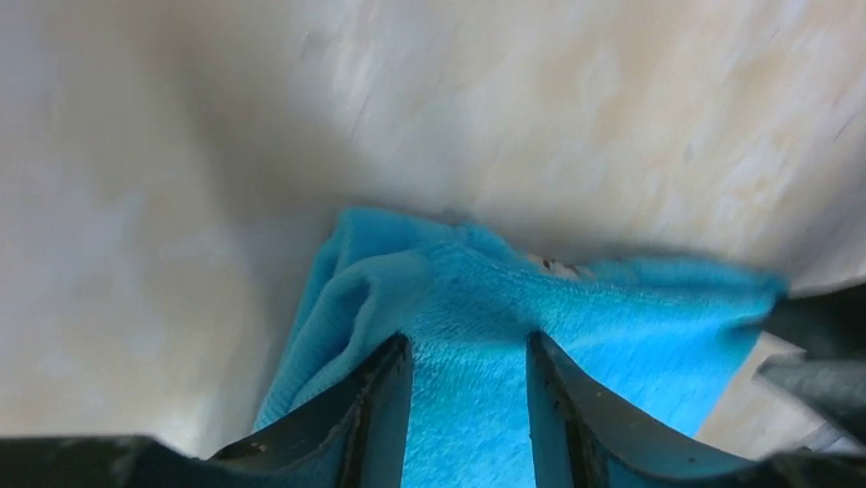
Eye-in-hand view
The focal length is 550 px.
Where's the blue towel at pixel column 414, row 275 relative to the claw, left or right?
left

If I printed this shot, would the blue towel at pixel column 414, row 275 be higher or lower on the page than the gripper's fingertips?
higher

